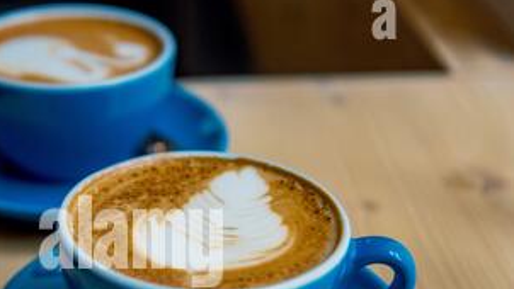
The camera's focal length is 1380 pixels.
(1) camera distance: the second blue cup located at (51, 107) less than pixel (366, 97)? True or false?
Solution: true
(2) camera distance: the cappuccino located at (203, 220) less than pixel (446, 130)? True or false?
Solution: true
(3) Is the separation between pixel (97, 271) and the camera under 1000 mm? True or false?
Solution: true
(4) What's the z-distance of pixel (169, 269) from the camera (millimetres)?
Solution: 493 mm
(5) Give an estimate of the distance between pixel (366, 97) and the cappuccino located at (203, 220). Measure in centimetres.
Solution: 28.4 cm
